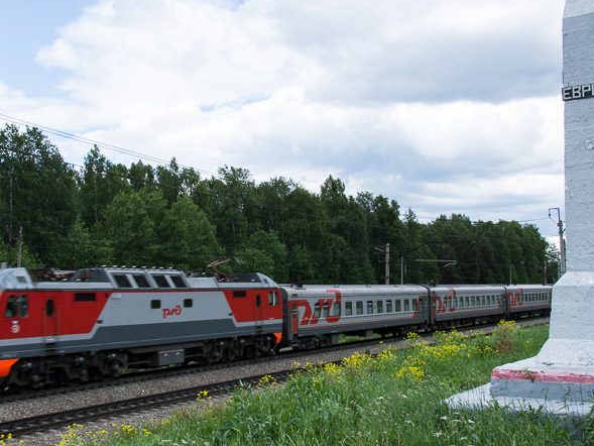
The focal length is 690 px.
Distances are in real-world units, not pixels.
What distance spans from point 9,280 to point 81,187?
49215mm

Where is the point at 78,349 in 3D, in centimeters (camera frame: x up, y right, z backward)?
(-310, -536, -1674)

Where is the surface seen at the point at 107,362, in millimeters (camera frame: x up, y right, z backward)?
(-3711, -5042, -18201)

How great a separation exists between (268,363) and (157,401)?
25.3ft

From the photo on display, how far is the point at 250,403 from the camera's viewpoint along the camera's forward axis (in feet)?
25.4

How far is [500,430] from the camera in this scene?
5.53m

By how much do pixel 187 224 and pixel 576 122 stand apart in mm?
45843

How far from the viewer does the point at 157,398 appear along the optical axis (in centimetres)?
1478

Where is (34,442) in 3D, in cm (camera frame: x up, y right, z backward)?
(-336, -402, -1049)

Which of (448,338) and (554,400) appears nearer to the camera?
(554,400)

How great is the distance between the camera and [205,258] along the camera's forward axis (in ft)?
171

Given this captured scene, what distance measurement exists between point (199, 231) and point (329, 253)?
16.4 metres

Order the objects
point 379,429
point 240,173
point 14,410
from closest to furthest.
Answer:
point 379,429 < point 14,410 < point 240,173

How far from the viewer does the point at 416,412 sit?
6559mm

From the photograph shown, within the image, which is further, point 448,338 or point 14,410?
point 448,338

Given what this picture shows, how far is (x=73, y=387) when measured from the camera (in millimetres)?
16473

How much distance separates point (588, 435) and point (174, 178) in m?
62.6

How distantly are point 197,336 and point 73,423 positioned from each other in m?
8.55

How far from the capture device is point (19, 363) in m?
15.5

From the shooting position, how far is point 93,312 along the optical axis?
56.1 feet

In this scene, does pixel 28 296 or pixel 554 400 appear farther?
pixel 28 296

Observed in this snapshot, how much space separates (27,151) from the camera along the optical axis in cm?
4914

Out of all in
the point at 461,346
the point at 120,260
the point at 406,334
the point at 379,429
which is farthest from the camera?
the point at 120,260
